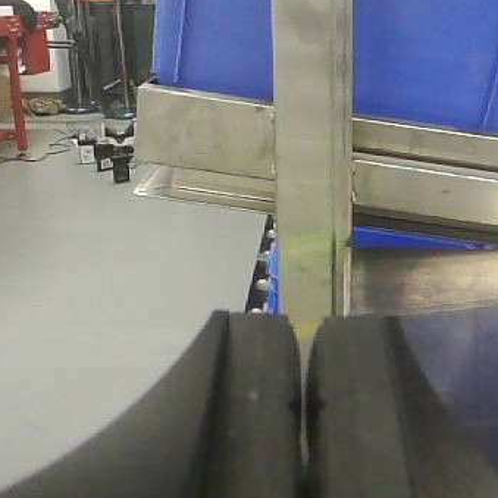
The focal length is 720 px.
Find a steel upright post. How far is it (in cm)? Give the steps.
Position in the image: (312, 94)
Edges: (275, 114), (351, 114)
Span in the image = 351 - 275 = 76 px
True span: about 6.3 cm
Depth = focal length * true span / span in the image = 720 * 6.3 / 76 = 59.7 cm
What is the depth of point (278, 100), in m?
0.589
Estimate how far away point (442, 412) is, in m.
0.091
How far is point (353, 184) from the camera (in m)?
0.623
